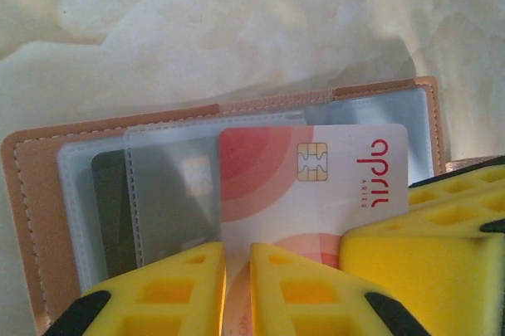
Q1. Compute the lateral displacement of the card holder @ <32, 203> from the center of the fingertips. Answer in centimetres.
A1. left by 5.2

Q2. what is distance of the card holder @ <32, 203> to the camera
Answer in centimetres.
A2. 8.2

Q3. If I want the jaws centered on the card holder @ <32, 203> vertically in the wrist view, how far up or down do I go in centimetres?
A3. up by 2.1

